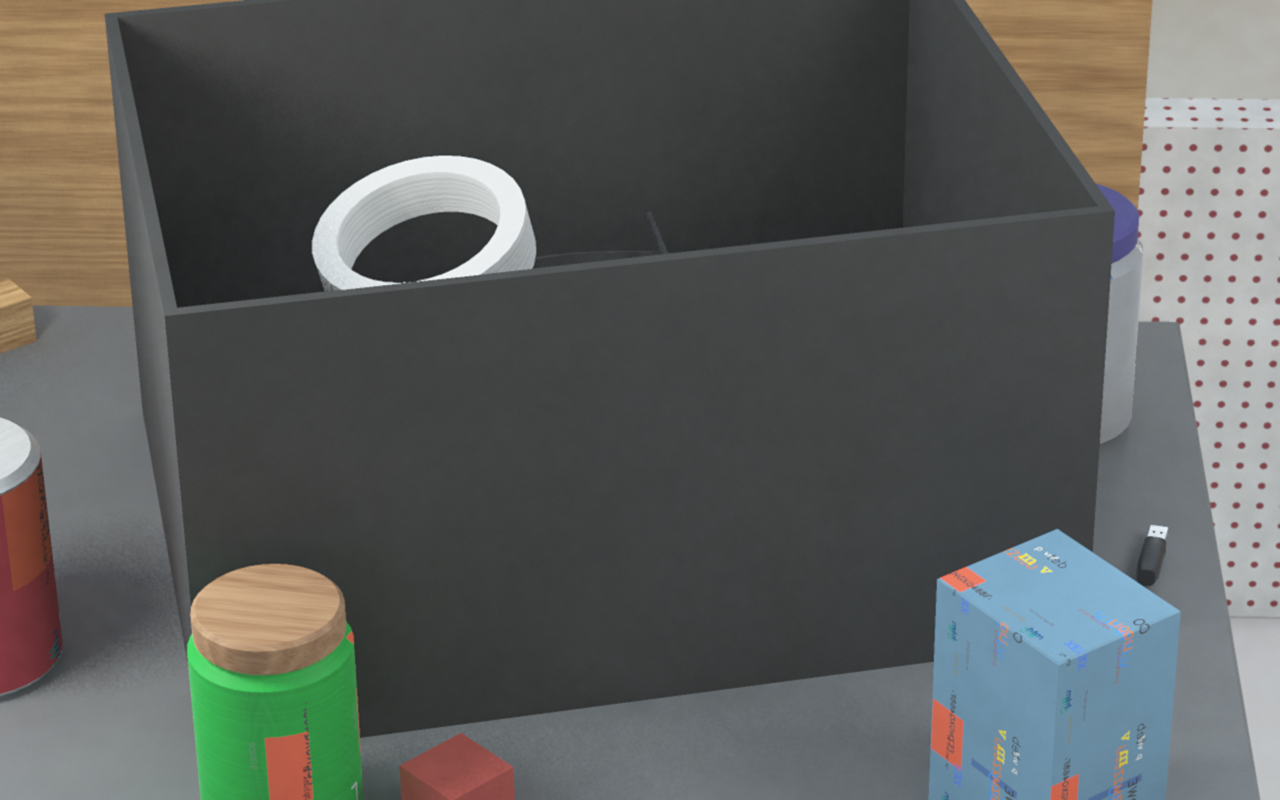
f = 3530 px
**Question:** How much farther from the viewer is the plug at x=1152, y=556 than the jar at x=274, y=688? (in feet) Return JSON.
**Answer:** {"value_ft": 0.7}

**Question:** is the spot at x=567, y=524 further away than 4 feet from cam
Return JSON.
**Answer:** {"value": true}

**Question:** How far away does the spot at x=763, y=232 sit from the point where this was shot? (in feet) Return JSON.
**Answer:** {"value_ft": 5.9}

**Question:** how far away is the spot at x=1174, y=657 from the camera in this shot
(in feet) Return JSON.
**Answer:** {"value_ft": 4.6}

**Question:** Find the depth of the spot at x=452, y=345. (in feet) Return JSON.
**Answer:** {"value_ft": 4.8}

**Question:** Please tell me the depth of the spot at x=7, y=734 as seen from the camera. (in feet) Return JSON.
**Answer:** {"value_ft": 5.1}

**Question:** What's the distance to the spot at x=141, y=723 from the camera position? (in feet) Return JSON.
**Answer:** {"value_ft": 5.1}

